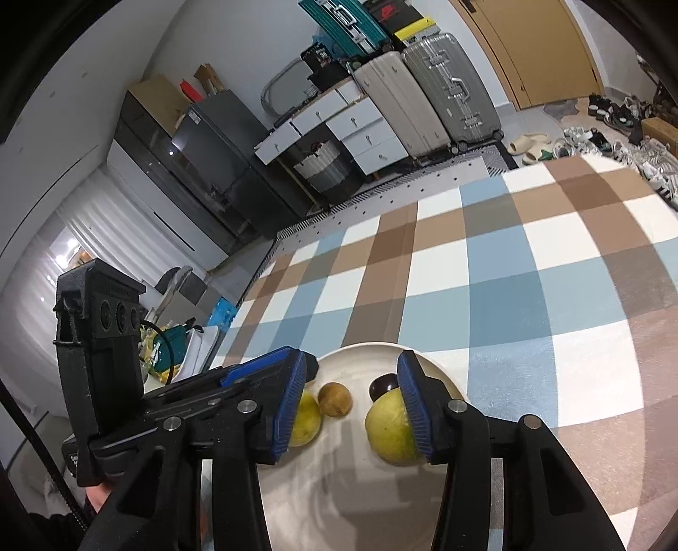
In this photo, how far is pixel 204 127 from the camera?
1.503m

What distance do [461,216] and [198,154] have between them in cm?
233.0

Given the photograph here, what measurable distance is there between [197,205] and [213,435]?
3.005 meters

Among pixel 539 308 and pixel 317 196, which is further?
pixel 317 196

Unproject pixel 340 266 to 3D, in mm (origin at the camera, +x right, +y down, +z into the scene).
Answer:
(-15, -39, 369)

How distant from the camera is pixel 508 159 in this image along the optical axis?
1.014 metres

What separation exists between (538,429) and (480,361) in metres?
0.114

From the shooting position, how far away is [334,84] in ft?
4.078

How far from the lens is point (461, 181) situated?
1.140 metres

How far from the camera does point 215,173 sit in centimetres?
188.4

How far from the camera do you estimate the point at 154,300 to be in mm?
1262

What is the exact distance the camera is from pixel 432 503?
0.386ft

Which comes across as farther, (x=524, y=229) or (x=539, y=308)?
(x=524, y=229)

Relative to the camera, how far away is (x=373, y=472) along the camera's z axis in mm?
156

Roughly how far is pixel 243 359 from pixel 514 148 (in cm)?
147.1

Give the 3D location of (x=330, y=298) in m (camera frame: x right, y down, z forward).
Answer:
(-0.027, 0.005, 0.334)

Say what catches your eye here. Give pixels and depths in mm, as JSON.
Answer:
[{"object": "dark cabinet", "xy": [190, 170], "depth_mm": 2005}, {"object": "brown fruit", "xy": [334, 399], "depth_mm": 190}, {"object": "green fruit", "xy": [387, 427], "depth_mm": 129}, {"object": "cream plate", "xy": [365, 351], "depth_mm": 213}]
